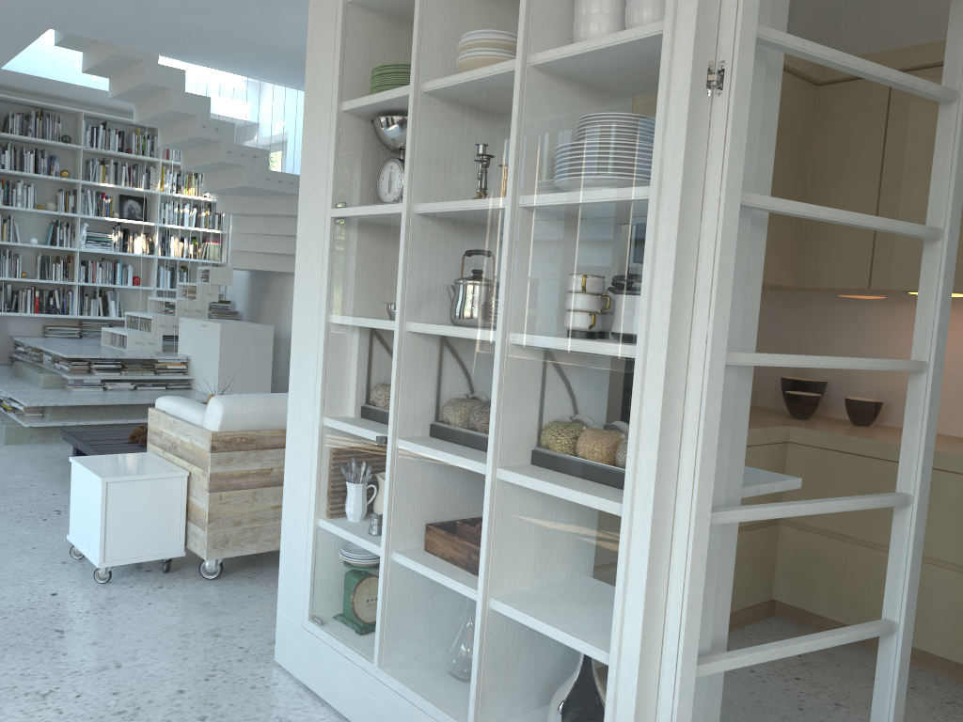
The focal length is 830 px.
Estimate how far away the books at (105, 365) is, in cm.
760.6
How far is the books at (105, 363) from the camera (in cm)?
762.4
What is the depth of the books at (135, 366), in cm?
780.1
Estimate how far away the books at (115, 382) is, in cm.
759.9
